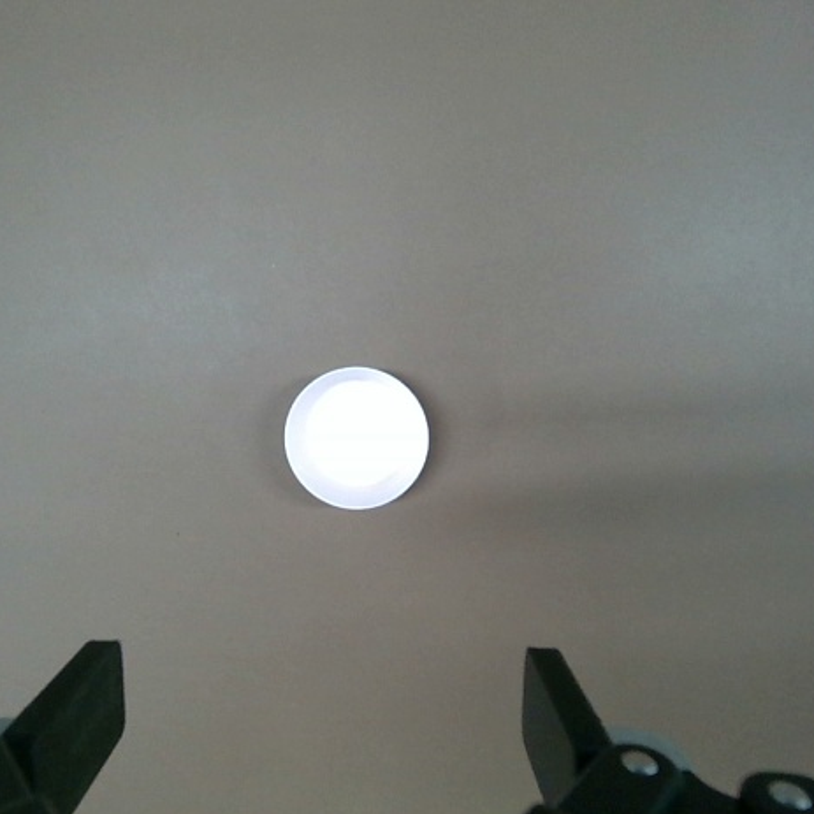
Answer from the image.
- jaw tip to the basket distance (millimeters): no basket in view
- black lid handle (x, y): not in view
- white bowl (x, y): (357, 438)
